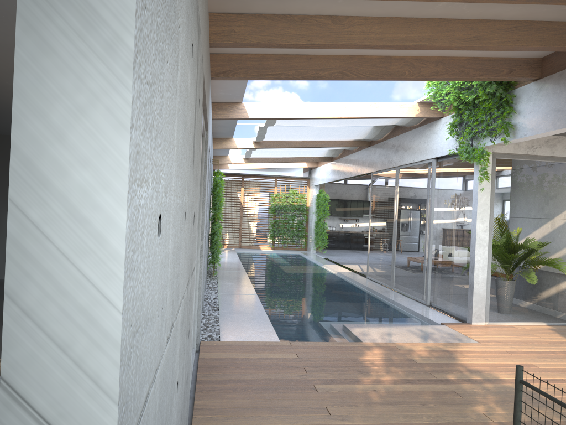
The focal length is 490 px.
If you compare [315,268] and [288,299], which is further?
[315,268]

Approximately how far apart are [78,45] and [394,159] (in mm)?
10887

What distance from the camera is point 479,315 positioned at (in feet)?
24.7

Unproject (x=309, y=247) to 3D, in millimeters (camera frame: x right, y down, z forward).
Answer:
(1111, 1431, 20310)

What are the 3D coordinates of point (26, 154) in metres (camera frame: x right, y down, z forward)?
(-0.31, -0.07, 0.59)

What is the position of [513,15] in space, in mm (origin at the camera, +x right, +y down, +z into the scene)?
(2229, -1898, 4734)

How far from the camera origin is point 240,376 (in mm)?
4700

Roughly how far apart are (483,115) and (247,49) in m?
3.75

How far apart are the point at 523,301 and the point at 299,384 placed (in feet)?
15.7

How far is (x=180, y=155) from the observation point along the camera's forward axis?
145cm

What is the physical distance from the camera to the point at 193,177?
7.84 feet

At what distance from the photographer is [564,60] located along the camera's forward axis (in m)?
5.77

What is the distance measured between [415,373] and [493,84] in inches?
158

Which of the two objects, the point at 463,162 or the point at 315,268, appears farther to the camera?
the point at 315,268

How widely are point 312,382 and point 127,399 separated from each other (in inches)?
166

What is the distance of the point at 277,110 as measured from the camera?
8.36 meters

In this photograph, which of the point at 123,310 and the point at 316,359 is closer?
the point at 123,310

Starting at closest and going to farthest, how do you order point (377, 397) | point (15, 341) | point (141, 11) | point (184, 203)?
point (15, 341)
point (141, 11)
point (184, 203)
point (377, 397)

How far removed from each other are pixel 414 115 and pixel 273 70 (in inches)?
153

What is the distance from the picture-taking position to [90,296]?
1.96 ft

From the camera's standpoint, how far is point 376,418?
3866 millimetres

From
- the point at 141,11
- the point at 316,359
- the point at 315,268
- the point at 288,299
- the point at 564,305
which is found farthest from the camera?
the point at 315,268

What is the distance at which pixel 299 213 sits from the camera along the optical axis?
2058cm
